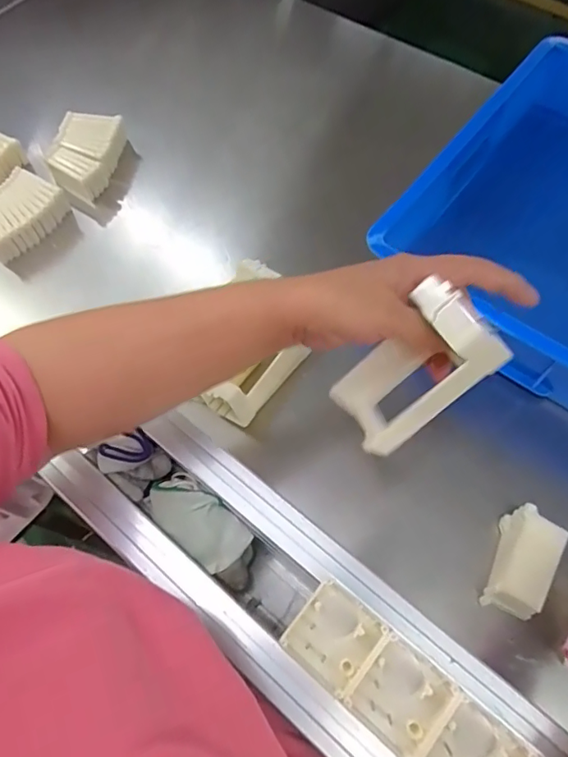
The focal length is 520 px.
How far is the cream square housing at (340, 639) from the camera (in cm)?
33.2
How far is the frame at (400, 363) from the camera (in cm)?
32.2
